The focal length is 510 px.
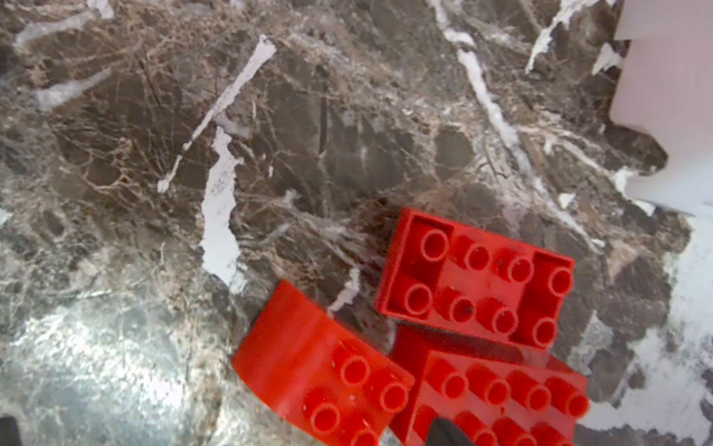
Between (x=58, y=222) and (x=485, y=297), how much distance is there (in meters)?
0.137

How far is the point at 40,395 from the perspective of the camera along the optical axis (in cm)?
14.5

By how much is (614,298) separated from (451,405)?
85mm

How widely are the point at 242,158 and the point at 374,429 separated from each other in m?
0.087

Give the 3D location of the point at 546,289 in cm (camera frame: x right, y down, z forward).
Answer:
(5.7, 1.8, 18.9)

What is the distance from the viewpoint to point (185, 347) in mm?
163

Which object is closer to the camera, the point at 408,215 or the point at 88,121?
the point at 88,121

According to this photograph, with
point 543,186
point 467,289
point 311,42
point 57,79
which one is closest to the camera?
point 57,79

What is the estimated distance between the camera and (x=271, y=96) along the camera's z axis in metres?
0.157

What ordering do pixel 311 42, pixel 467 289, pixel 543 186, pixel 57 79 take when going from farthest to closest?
pixel 543 186, pixel 467 289, pixel 311 42, pixel 57 79

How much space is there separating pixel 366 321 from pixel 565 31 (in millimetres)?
118

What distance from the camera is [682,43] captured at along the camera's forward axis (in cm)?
18.6

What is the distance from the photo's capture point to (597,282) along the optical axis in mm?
230

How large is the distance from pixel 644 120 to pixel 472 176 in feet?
0.187

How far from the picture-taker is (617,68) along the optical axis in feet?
0.697

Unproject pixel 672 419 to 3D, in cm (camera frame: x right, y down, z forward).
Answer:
(12.2, 7.2, 26.2)

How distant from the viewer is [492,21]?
0.610 ft

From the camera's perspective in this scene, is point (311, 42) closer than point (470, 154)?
Yes

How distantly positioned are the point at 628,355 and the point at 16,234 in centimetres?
23.3

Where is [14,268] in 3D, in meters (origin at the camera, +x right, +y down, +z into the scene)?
(-0.100, 0.014, 0.134)

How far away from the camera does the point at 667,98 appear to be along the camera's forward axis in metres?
0.191

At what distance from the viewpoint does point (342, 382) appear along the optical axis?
16.8 cm

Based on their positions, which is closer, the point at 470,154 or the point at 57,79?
the point at 57,79
